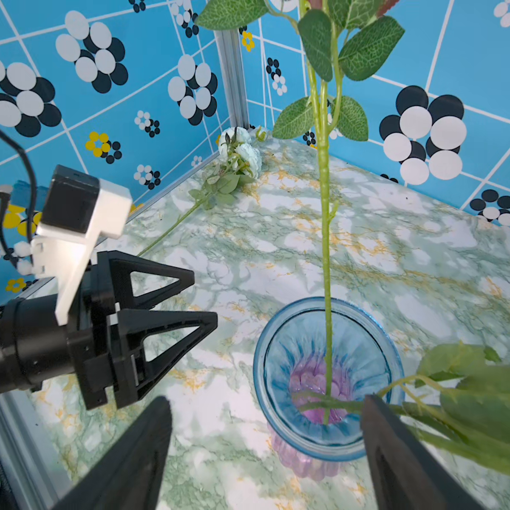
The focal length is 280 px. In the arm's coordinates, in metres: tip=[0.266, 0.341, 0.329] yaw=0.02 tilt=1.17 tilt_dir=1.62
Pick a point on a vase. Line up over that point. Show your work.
Vase: pixel (312, 445)
Where the gripper would land: (277, 483)
Error right in the image ≈ 0.025 m
Error up in the image ≈ 0.005 m
Image right, in the arm's axes = (cos(yaw), sin(yaw)) = (cos(0.02), sin(0.02)) = (1.000, 0.020)
Image up, in the arm's axes = (-sin(yaw), cos(yaw)) = (-0.020, 1.000)
Move = error right × image right + error up × image up = 0.025 × (1.000, 0.020) + 0.005 × (-0.020, 1.000) = (0.025, 0.005) m
Goal = tip + move = (0.266, 0.341) + (0.025, 0.005) = (0.291, 0.346) m
Length of the move = √(0.025² + 0.005²) = 0.025 m
Lined up before moving (within 0.02 m)? 0.025 ≥ 0.02, so no
